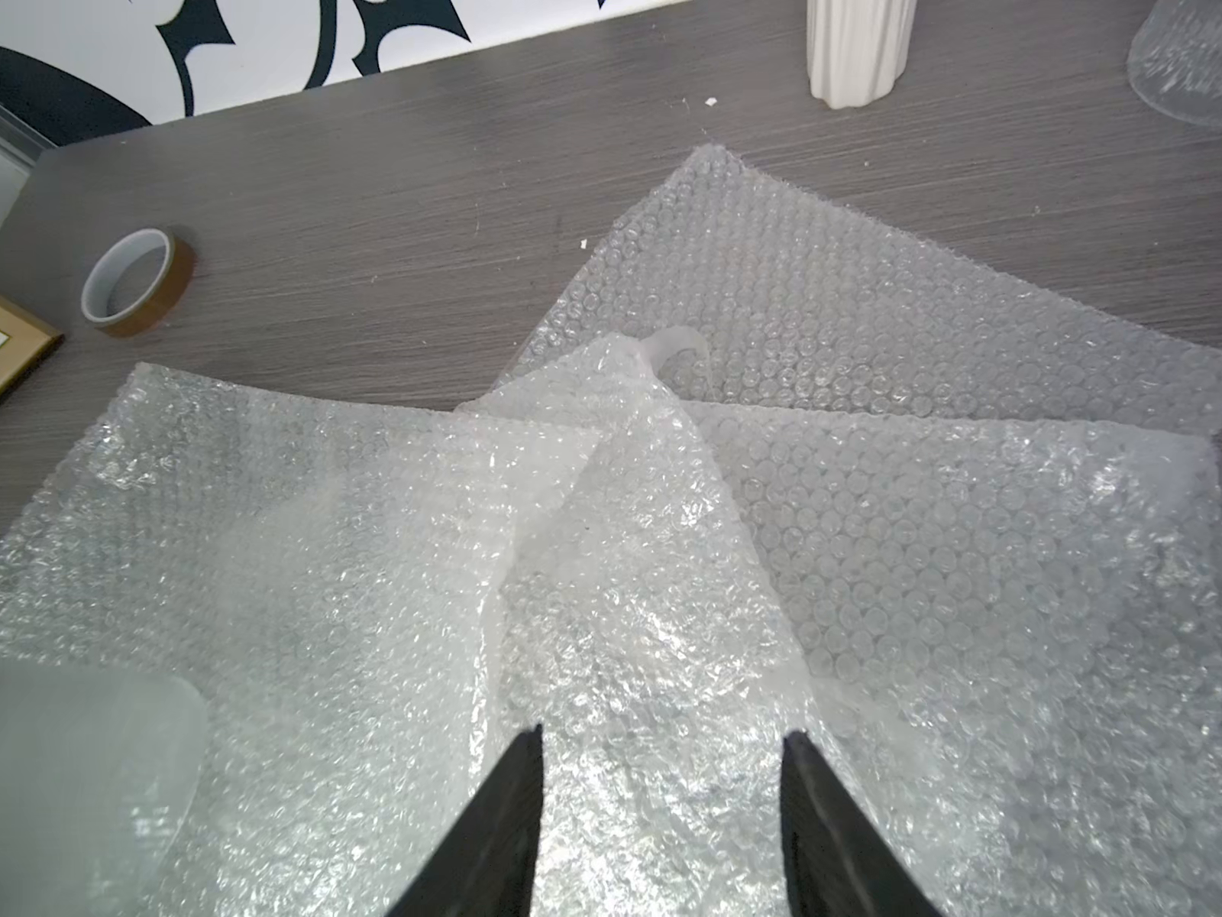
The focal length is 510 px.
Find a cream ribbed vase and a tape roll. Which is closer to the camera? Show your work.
Cream ribbed vase: pixel (856, 30), depth ≈ 27.6 cm
Tape roll: pixel (123, 322), depth ≈ 39.4 cm
Depths: 27.6 < 39.4
Answer: cream ribbed vase
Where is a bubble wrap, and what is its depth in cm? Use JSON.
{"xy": [255, 542], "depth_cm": 29.7}
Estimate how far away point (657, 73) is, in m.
0.371
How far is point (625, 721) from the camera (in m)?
0.221
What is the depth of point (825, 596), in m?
0.221
